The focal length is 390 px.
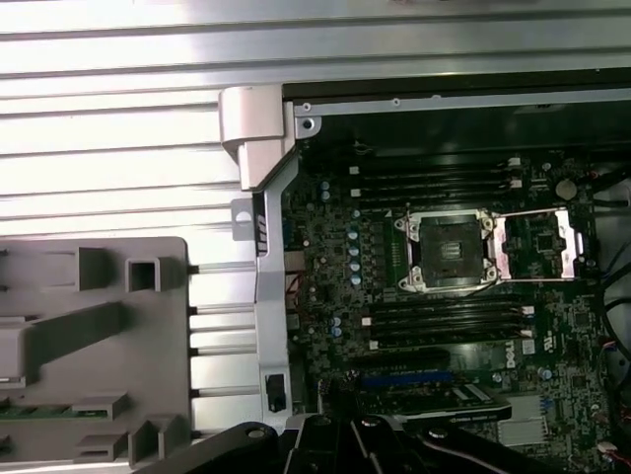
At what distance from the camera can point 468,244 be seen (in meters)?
0.363

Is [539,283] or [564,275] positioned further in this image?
[539,283]

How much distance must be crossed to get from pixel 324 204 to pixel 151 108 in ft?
0.647

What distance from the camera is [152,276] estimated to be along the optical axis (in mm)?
367

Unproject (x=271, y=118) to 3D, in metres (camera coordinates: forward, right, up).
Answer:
(0.214, -0.023, 0.067)

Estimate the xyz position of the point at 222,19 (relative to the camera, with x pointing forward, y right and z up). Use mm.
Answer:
(386, -92, 222)

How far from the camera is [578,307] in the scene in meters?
0.368

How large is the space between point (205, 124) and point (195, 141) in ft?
0.063

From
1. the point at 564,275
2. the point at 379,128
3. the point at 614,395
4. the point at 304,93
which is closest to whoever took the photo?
the point at 304,93

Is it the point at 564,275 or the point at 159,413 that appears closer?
the point at 564,275

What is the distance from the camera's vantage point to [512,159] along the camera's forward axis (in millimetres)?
353

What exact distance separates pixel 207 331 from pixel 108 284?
10.4 centimetres

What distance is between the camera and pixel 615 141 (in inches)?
14.37

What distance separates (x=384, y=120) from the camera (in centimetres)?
23.7

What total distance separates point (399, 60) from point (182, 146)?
23.2 cm

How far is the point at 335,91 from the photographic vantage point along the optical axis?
0.706 ft

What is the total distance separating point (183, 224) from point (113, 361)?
0.480ft

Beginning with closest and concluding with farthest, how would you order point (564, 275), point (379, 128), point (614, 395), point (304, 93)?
point (304, 93), point (379, 128), point (564, 275), point (614, 395)

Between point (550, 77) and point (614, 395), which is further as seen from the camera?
point (614, 395)

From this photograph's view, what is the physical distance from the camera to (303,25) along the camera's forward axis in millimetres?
387

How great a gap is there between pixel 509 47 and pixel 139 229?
413 mm

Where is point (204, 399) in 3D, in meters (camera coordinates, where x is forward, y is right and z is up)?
(0.376, -0.106, -0.152)

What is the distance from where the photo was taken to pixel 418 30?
0.390 meters
